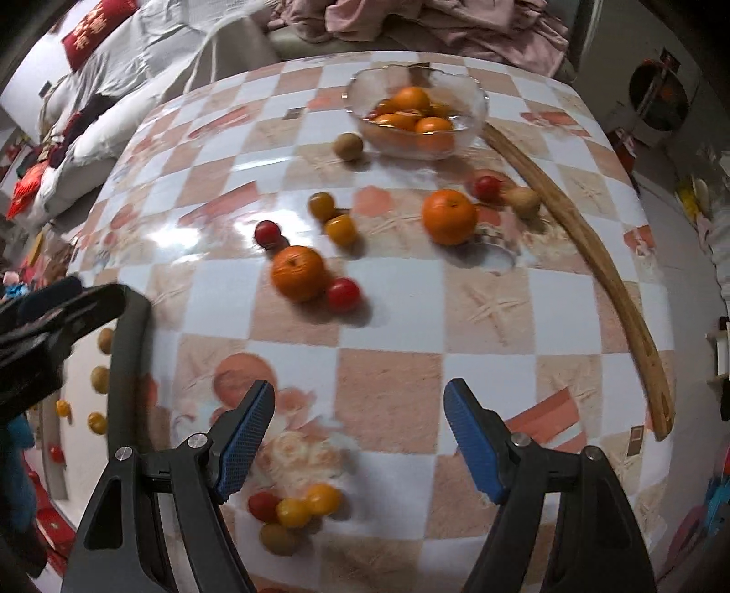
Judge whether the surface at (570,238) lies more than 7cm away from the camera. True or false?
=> True
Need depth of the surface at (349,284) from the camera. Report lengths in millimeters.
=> 169
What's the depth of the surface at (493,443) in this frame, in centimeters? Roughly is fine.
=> 7
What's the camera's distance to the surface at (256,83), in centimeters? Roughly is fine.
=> 29
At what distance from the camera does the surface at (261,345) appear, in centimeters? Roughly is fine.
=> 18
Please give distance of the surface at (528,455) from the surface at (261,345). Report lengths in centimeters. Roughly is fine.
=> 17
